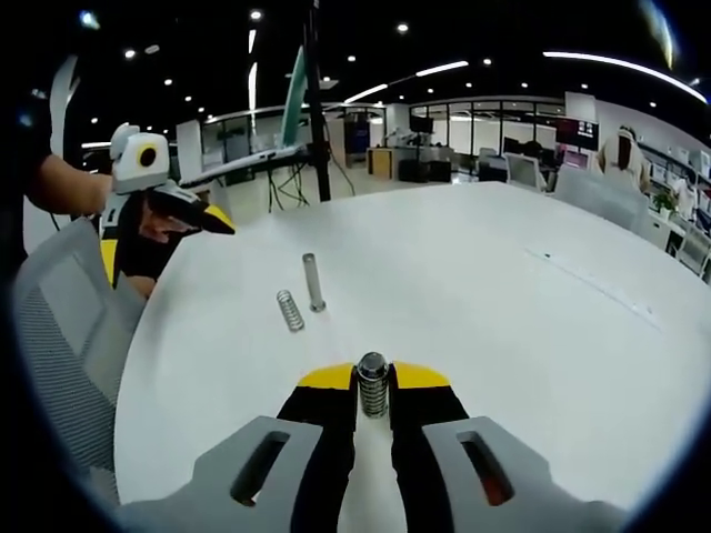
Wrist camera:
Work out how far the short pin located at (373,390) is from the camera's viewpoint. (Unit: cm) approximately 10.9cm
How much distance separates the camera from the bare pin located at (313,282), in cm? approximately 21.2cm
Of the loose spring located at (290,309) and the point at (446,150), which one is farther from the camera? the point at (446,150)
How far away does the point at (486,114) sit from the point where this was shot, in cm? approximately 446.4cm
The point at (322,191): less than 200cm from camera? yes
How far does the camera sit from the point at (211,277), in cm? approximately 29.4cm
